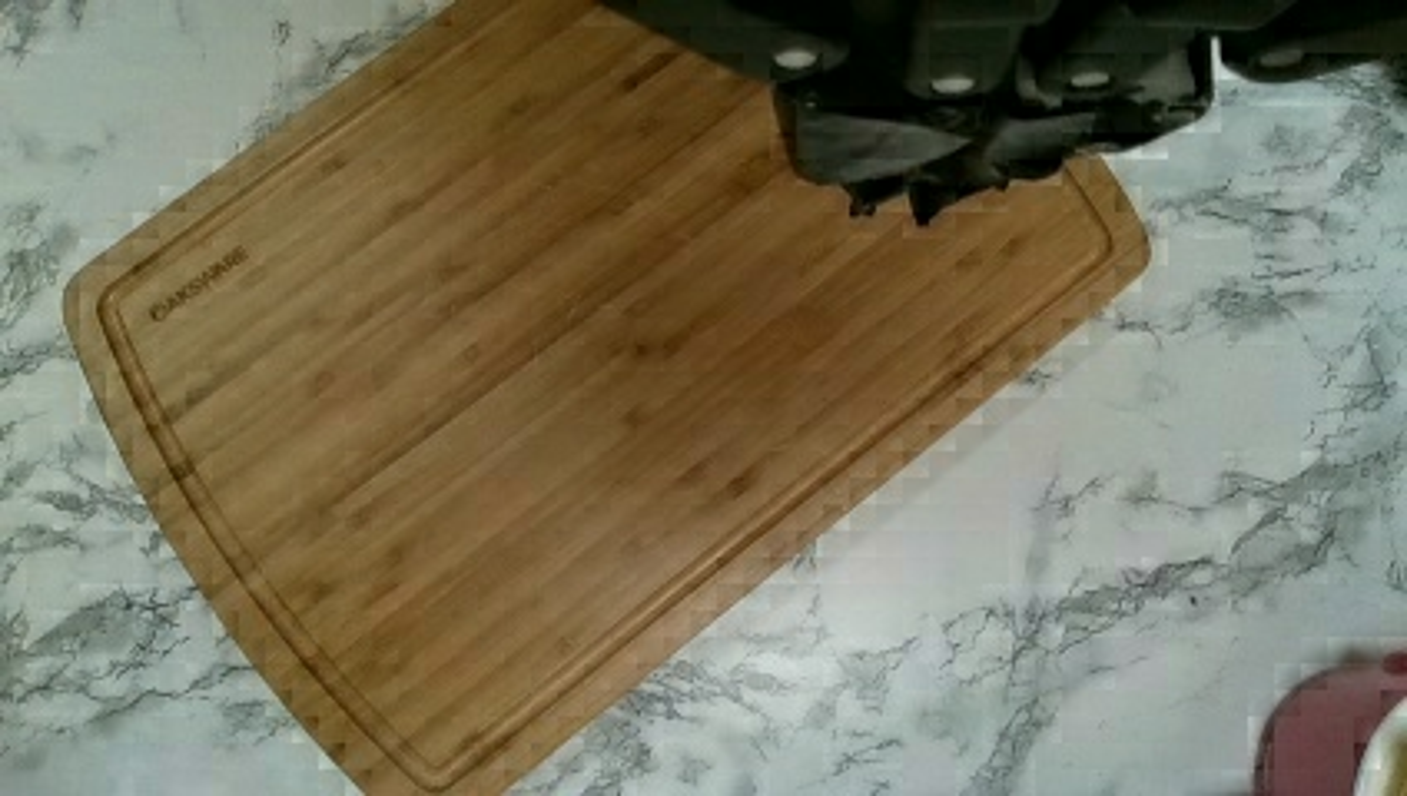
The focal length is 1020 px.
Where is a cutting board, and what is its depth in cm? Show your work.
Location: (579, 383)
Edges: (385, 53), (792, 555)
Apparent size = sqrt((792 - 385)**2 + (555 - 53)**2) = 646 px
Real size ~ 29.4 cm
Depth = focal length * real size / apparent size = 1020 * 29.4 / 646 = 46.4 cm
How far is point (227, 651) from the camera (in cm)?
43.0
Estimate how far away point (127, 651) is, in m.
0.43
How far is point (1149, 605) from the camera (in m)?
0.43
